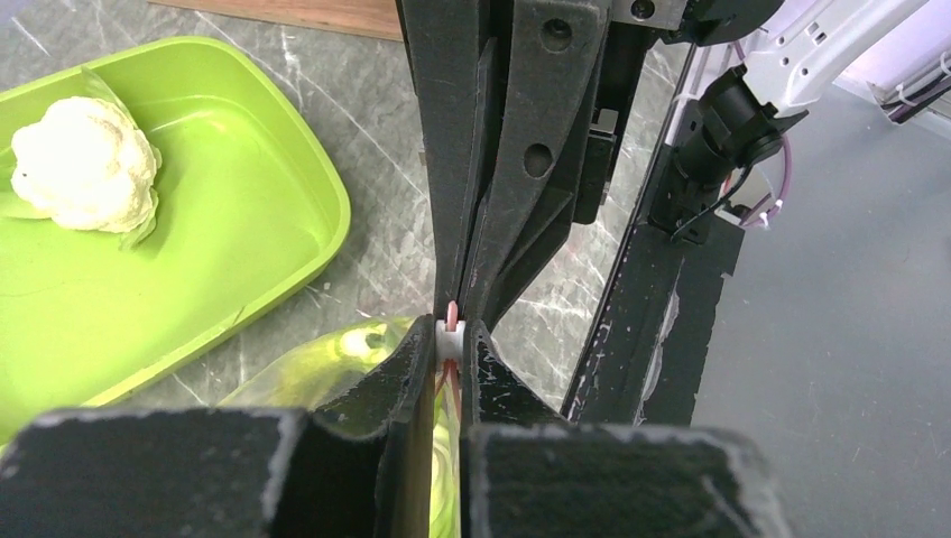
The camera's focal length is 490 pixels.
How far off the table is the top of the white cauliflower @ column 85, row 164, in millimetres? 87 mm
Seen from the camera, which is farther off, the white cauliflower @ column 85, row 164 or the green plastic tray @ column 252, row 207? the green plastic tray
